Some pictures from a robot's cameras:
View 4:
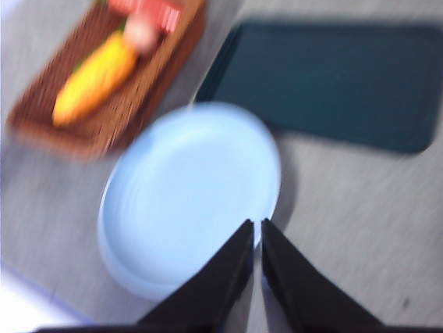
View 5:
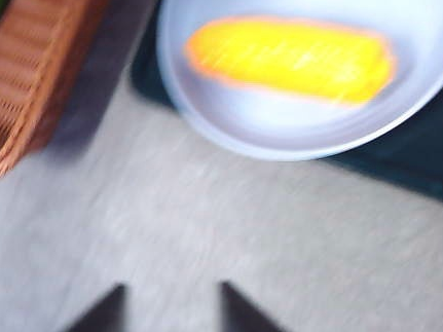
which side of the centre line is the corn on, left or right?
right
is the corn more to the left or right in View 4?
left
